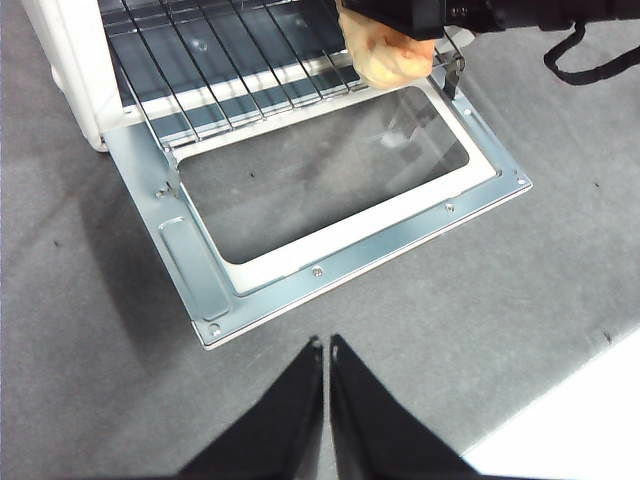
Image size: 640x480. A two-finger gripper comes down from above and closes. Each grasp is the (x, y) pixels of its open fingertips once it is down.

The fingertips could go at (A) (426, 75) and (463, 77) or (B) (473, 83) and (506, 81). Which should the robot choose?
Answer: A

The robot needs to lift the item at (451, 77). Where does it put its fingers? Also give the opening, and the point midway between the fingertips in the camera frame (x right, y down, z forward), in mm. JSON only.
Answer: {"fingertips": [[424, 89], [468, 73]], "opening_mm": 53, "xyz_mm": [104, -138, 395]}

